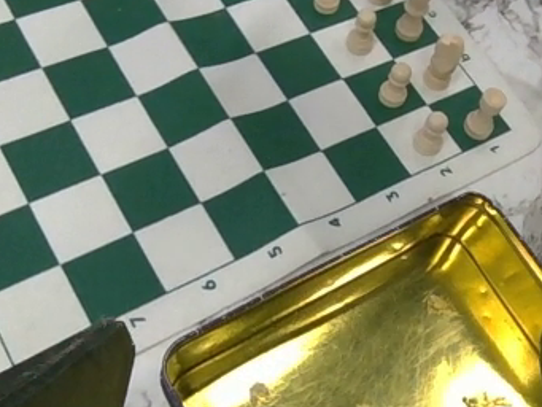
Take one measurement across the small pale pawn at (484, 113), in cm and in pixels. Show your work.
Real span ≈ 3.3 cm
Endpoints: (472, 138), (496, 89)
Span in the image = √((496 - 472)² + (138 - 89)²) = 55 px
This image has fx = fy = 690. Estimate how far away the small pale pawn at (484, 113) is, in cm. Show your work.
Distance from the camera = focal length × real span / span in the image = 690 × 3.3 / 55 = 41.4 cm
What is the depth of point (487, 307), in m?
0.354
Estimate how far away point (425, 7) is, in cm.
40.2
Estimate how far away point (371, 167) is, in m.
0.385
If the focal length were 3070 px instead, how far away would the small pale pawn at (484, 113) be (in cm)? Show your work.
Distance from the camera = focal length × real span / span in the image = 3070 × 3.3 / 55 = 184.2 cm
